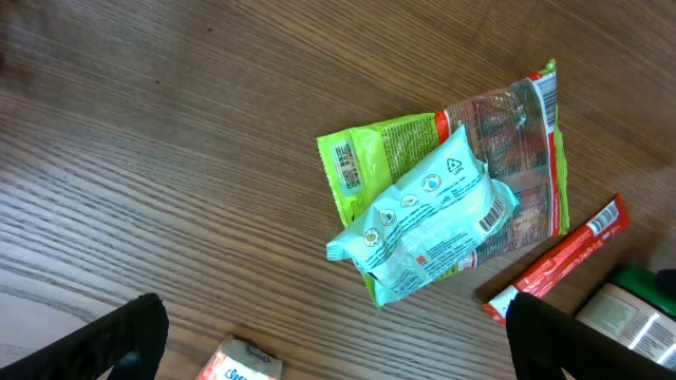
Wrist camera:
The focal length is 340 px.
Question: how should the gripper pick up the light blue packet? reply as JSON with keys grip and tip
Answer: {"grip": "gentle pinch", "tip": "close slowly so the soft wrapper doesn't tear, and avoid catching the green pack underneath"}

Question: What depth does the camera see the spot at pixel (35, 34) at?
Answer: approx. 19.4 cm

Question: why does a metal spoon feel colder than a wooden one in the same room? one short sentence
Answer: Metal conducts heat away from your hand faster than wood does.

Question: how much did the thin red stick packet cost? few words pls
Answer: Can't tell from the photo

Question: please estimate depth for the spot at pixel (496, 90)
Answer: approx. 23.9 cm

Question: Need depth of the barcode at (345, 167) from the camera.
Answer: approx. 23.8 cm

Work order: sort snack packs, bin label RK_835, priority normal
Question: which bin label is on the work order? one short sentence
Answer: The bin label is RK_835.

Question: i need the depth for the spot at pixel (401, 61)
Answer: approx. 23.5 cm

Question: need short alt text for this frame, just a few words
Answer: Assorted packages on a wood-grain surface

